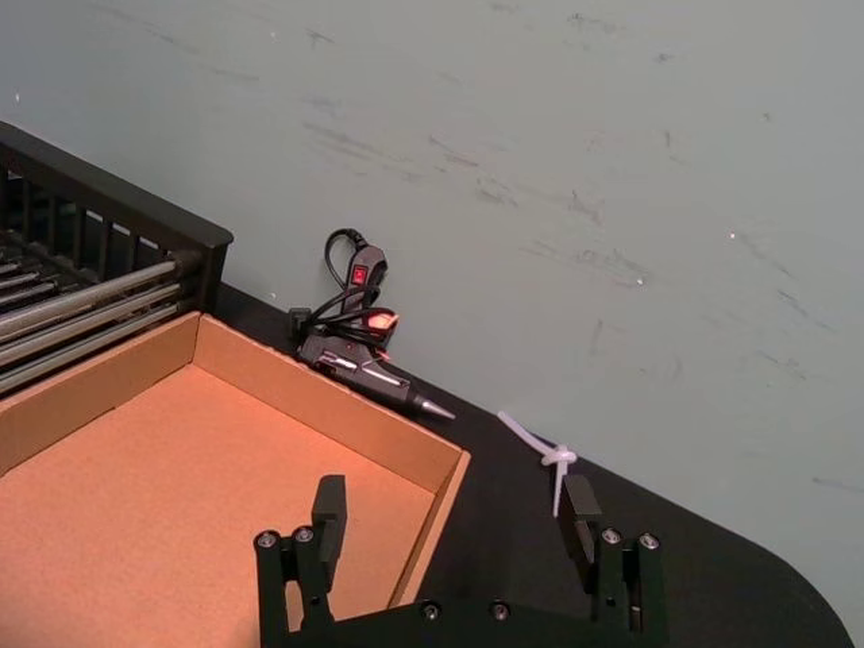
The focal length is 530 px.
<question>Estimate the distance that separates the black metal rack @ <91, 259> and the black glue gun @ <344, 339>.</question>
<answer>~19.9 centimeters</answer>
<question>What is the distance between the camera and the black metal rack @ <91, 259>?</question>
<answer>~39.3 centimeters</answer>
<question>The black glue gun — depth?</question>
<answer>~39.3 centimeters</answer>
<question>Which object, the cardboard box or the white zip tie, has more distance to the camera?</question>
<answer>the white zip tie</answer>
